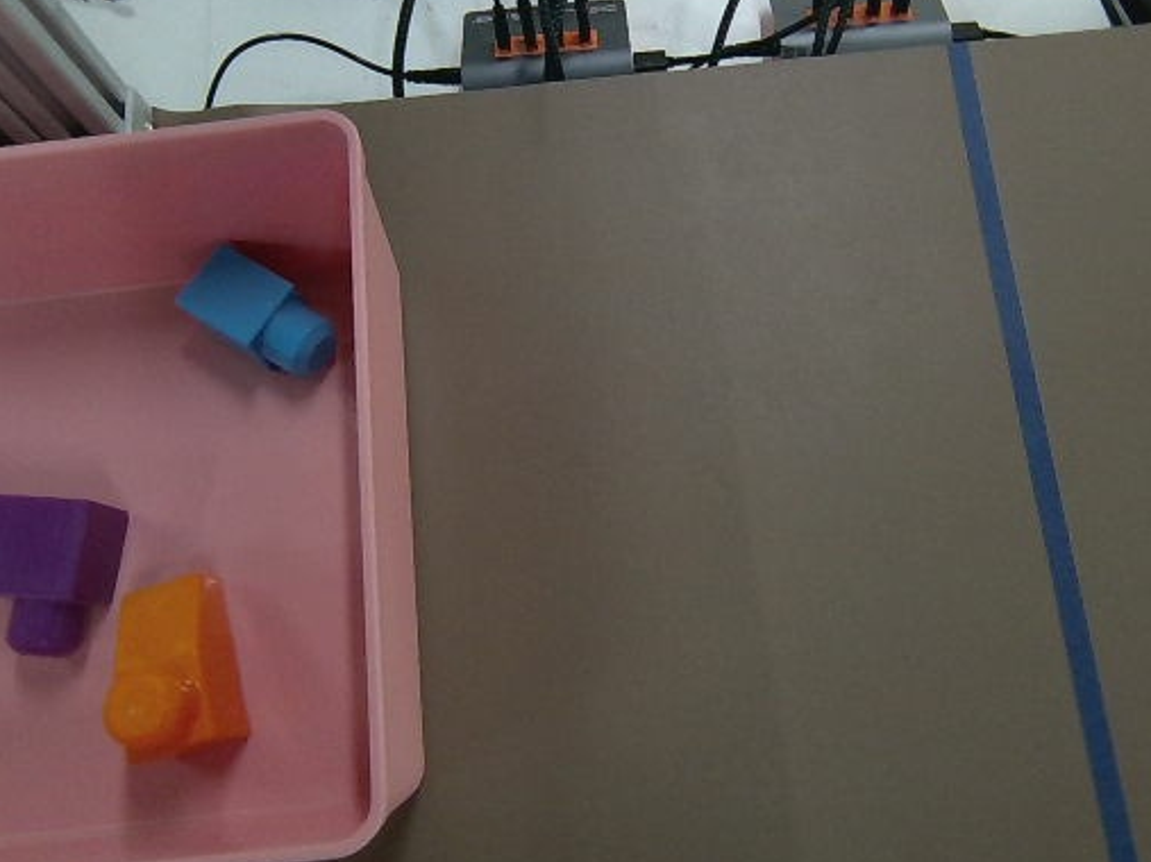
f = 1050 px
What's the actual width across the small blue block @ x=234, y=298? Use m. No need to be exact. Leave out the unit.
0.03
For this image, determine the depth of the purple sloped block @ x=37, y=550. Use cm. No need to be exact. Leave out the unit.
39
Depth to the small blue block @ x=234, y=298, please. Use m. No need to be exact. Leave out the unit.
0.42
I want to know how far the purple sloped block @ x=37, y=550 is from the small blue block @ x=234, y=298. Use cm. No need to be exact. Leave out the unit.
12
